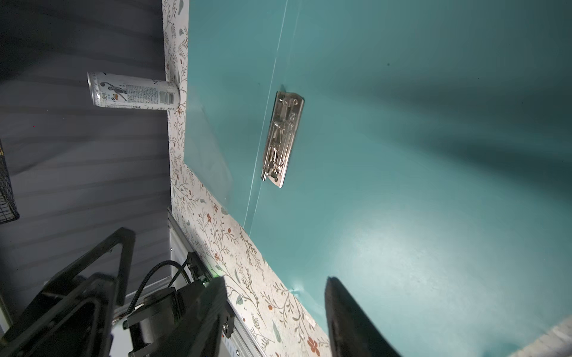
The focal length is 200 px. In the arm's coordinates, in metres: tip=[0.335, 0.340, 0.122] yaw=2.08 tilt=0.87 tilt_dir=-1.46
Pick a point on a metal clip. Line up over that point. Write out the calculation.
Metal clip: at (289, 102)
Where the gripper would land: (368, 223)
Gap right in the image ≈ -0.087 m
Gap up in the image ≈ 0.100 m
Image right, in the arm's axes = (cos(yaw), sin(yaw)) = (cos(2.08), sin(2.08)) = (-0.487, 0.873)
Image up, in the arm's axes = (-sin(yaw), cos(yaw)) = (-0.873, -0.487)
Move = gap right * image right + gap up * image up = -0.087 * (-0.487, 0.873) + 0.100 * (-0.873, -0.487) = (-0.045, -0.125) m
New position = tip + move = (0.335, 0.340) + (-0.045, -0.125) = (0.290, 0.215) m
Distance to move = sqrt((-0.045)^2 + (-0.125)^2) = 0.133 m
Lined up before moving (within 0.02 m)? 0.133 >= 0.02, so no
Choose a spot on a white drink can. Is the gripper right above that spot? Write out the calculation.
White drink can: at (118, 91)
Where the gripper would land: (368, 223)
Gap right in the image ≈ -0.412 m
Gap up in the image ≈ 0.145 m
Image right, in the arm's axes = (cos(yaw), sin(yaw)) = (cos(2.08), sin(2.08)) = (-0.487, 0.873)
Image up, in the arm's axes = (-sin(yaw), cos(yaw)) = (-0.873, -0.487)
Move = gap right * image right + gap up * image up = -0.412 * (-0.487, 0.873) + 0.145 * (-0.873, -0.487) = (0.074, -0.430) m
New position = tip + move = (0.335, 0.340) + (0.074, -0.430) = (0.409, -0.090) m
Distance to move = sqrt(0.074^2 + (-0.430)^2) = 0.436 m
Lined up (within 0.02 m)? 0.436 >= 0.02, so no
